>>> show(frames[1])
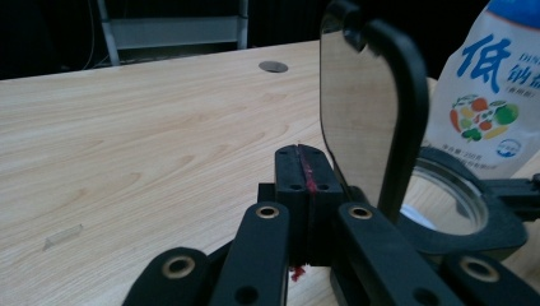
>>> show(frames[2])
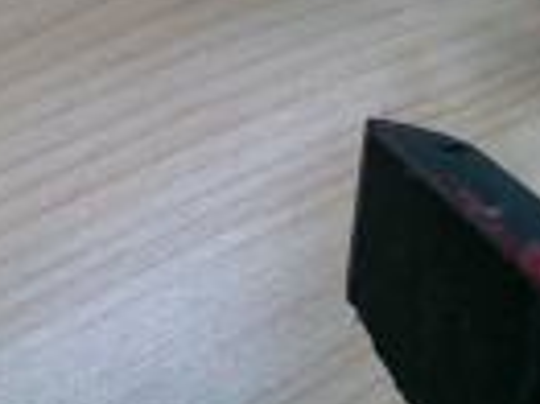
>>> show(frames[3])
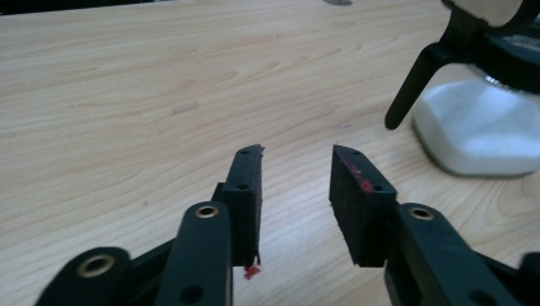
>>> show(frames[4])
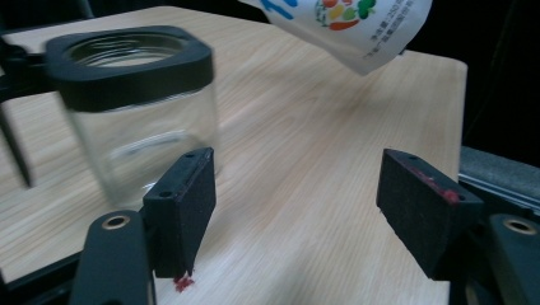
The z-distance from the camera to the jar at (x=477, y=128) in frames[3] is 0.18 metres.
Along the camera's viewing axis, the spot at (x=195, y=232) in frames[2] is 0.16 metres out.
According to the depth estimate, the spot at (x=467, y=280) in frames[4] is 0.06 metres from the camera.
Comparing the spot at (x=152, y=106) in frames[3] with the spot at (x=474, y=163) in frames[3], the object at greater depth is the spot at (x=152, y=106) in frames[3].
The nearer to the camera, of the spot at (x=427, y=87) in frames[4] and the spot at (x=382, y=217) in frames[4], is the spot at (x=382, y=217) in frames[4].
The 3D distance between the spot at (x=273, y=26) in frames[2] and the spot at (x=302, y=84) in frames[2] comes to 0.02 metres.
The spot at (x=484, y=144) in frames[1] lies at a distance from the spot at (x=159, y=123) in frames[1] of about 0.33 metres.
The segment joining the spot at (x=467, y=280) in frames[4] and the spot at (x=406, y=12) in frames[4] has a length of 0.21 metres.
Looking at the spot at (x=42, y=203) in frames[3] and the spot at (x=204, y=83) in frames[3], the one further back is the spot at (x=204, y=83) in frames[3].
